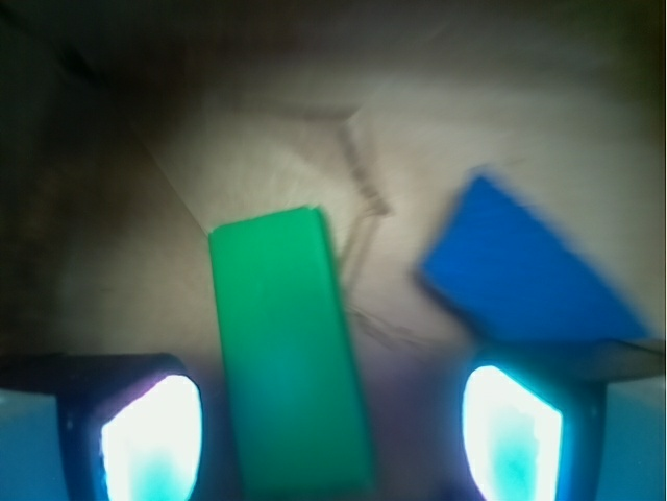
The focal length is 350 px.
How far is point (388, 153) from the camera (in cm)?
9.6
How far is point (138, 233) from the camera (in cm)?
10.1
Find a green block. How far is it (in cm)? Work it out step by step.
Pixel: (287, 346)
Opposite edges: (224, 368), (351, 346)
Apparent span = √((351 - 224)² + (368 - 346)²) = 129 px
True span ≈ 2.9 cm
Depth = focal length · true span / apparent span = 350 · 2.9 / 129 = 7.9 cm
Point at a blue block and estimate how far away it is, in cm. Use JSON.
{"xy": [521, 276], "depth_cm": 8.1}
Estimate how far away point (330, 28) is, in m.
0.09
